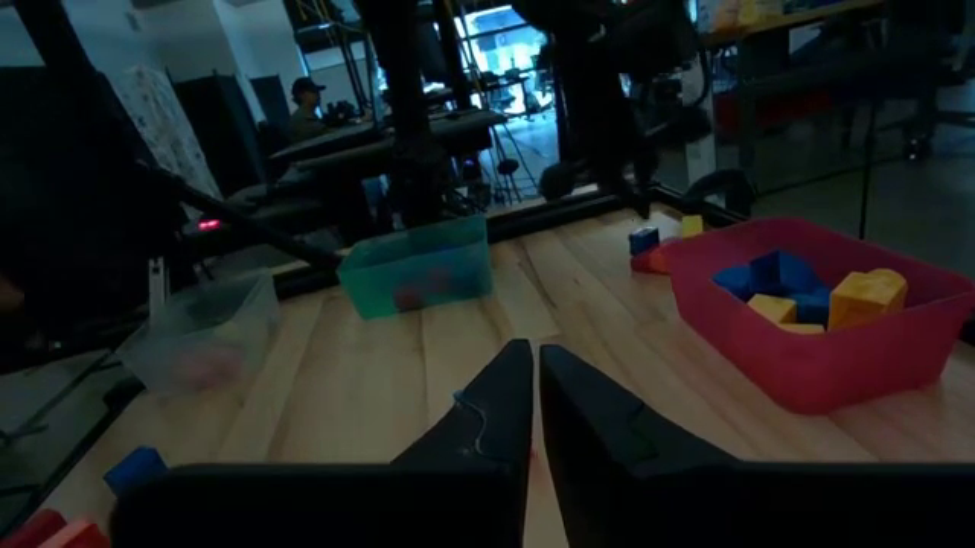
Q1. How far left or right should I steer the arm to line up with the yellow block near 869,296? Report lengths in centimeters. Count right as positive.
A1. 22.9

Q2. How far across, left or right, is the blue block near 140,466 from the jaws? Report lengths in centimeters. Count right as positive.
A2. -28.3

Q3. With respect to the gripper, is the red bin near 824,372 located on the left or on the right?
A3. right

Q4. Give the along-axis distance from the fingertip plane to the yellow block near 869,296. Report lengths in centimeters.
A4. 19.3

Q5. Ignoring left-right and up-down, how far ahead of the fingers along the gripper's axis is the red bin near 824,372? Report lengths in centimeters.
A5. 16.3

Q6. Vertically, in the tool's frame, how far is it from the tool tip's line to the blue block near 140,466? Report lengths in centimeters. Count up as positive.
A6. -21.6

Q7. In the direction the gripper is pointing, how far off is the blue block near 140,466? Report lengths in centimeters.
A7. 20.9

